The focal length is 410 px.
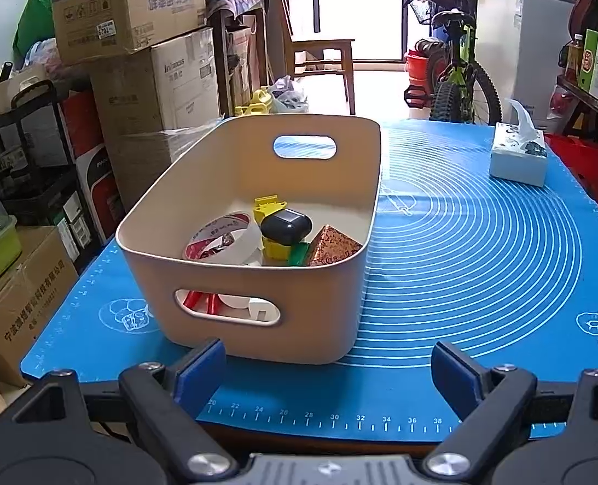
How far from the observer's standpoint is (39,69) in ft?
2.992

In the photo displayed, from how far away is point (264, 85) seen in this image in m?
2.113

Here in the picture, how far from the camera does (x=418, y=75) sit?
2177 mm

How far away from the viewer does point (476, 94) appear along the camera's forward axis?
1577 millimetres

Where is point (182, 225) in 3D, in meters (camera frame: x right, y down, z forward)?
(-0.121, -0.018, 0.414)

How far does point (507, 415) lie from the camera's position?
69 millimetres

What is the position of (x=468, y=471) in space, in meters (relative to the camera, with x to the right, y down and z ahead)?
(0.027, 0.037, 0.054)

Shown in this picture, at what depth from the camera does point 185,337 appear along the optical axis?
34.2 cm

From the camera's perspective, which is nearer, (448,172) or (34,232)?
(448,172)

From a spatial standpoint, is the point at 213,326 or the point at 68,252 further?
the point at 68,252

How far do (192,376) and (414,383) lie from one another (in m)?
0.243

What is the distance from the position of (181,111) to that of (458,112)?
80.3 cm

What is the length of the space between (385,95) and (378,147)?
2264 mm

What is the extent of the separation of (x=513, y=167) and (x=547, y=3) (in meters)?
1.197

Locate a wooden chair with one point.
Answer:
[324,55]

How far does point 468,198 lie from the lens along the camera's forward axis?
0.532m

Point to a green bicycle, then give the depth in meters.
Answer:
(456, 66), 1.099 meters

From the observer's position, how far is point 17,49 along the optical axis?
1.114 m

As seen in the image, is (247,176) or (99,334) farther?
(247,176)
